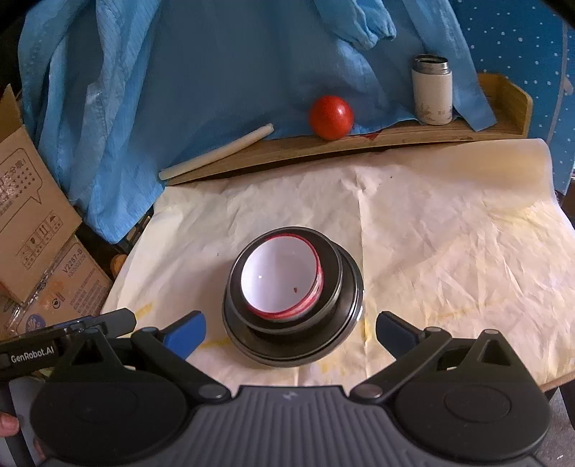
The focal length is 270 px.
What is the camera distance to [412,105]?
367 millimetres

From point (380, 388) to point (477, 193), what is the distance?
0.40 meters

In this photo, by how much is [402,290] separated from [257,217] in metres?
0.25

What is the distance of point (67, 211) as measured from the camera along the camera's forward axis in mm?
295

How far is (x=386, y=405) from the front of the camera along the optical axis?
0.170 ft

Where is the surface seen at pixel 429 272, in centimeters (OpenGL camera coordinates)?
(16.3, -2.6, -28.6)

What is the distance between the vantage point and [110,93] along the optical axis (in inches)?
8.76

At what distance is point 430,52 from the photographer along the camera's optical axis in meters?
0.28

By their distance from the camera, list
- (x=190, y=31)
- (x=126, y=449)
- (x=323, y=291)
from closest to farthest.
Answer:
(x=126, y=449)
(x=323, y=291)
(x=190, y=31)

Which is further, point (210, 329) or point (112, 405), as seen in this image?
point (210, 329)

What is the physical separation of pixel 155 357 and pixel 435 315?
0.902 ft

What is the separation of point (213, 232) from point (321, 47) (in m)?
0.34

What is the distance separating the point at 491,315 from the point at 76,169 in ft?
1.81

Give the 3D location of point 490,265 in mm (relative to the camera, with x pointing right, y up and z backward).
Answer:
(244, -19, -260)

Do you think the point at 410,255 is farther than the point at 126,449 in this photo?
Yes

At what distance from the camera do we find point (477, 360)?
6.0 cm

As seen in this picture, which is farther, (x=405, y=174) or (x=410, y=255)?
(x=405, y=174)

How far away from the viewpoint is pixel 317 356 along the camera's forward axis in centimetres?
24.5

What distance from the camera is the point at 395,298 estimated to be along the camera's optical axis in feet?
0.92

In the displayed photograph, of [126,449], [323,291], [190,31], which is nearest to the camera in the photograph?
[126,449]

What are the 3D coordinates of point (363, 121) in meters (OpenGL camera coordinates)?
(0.120, 0.211, -0.393)

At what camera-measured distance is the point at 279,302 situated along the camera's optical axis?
25.4 cm

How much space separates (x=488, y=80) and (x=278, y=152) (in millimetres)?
413
